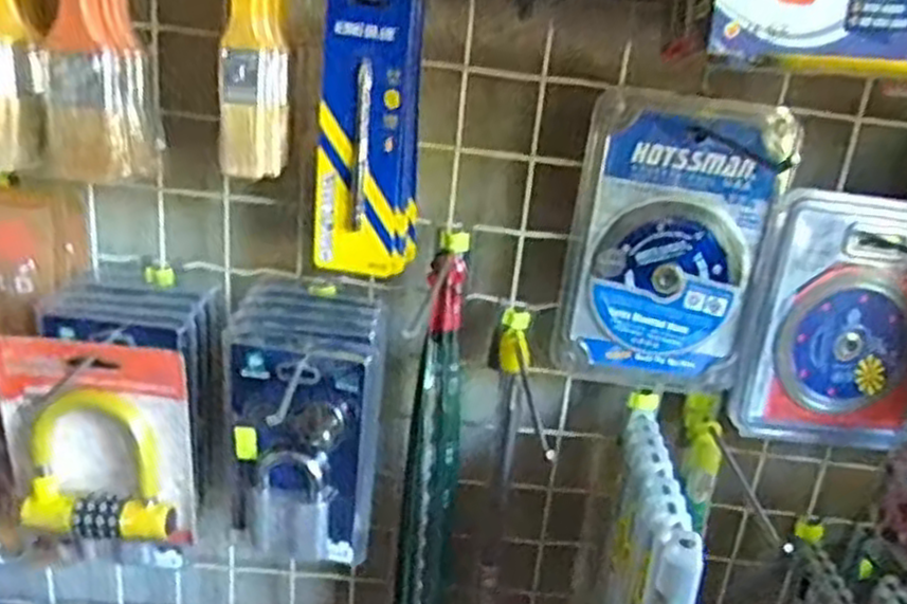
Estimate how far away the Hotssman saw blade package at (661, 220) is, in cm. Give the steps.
Opposite edges: (702, 96), (650, 388)
Real size ≈ 20.1 cm
Size in the image = √((702 − 650)² + (388 − 96)²) = 297 px
Focal length ≈ 800 px
Distance = focal length × real size / size in the image = 800 × 20.1 / 297 = 54.1 cm
